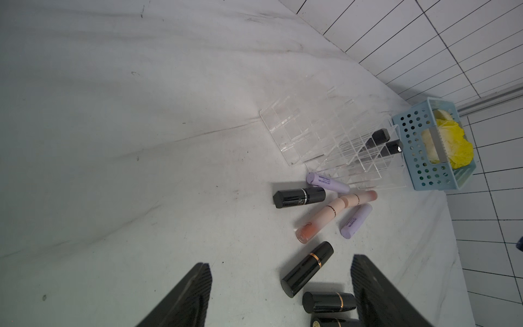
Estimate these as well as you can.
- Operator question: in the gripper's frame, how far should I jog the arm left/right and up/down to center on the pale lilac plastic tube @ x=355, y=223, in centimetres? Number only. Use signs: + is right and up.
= (13.4, -12.2)
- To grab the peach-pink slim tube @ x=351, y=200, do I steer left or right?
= right
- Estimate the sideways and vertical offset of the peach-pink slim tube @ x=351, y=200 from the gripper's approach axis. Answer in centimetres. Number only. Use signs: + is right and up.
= (13.0, -9.4)
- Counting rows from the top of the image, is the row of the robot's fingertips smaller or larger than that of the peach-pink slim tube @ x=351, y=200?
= Larger.
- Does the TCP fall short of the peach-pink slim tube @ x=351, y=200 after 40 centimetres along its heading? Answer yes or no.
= No.
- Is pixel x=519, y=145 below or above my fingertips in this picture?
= Above.
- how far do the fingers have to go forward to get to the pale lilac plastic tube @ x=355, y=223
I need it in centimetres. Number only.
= 16.0
